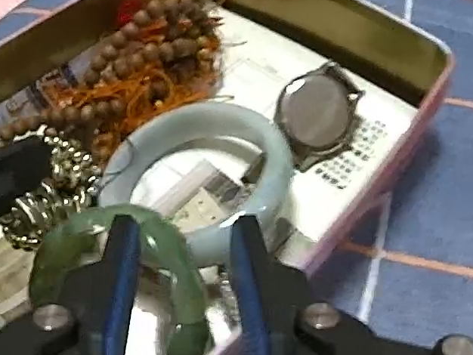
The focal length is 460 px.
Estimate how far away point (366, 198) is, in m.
0.133
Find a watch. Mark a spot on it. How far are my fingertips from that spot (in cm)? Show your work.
Where the fingertips would meet: at (178, 240), depth ≈ 12.9 cm
Watch: at (317, 105), depth ≈ 19.0 cm
Ahead = object depth − fingertip depth = 19.0 − 12.9 = 6.1 cm
Right of the fingertips ≈ 5.9 cm
Down from the fingertips ≈ -4.0 cm
Distance = √(ahead² + right² + down²) = √(6.1² + 5.9² + (-4.0)²) = 9.4 cm
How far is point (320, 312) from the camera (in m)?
0.078
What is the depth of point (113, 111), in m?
0.193
